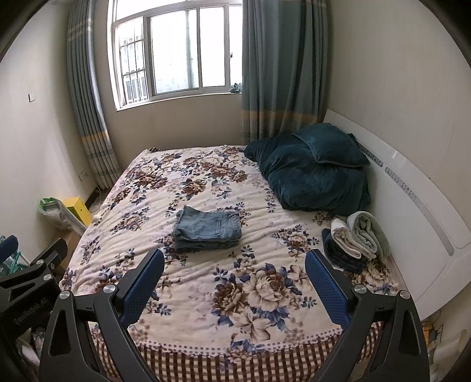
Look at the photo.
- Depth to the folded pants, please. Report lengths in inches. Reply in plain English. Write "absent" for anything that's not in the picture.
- About 33.1 in from the camera.
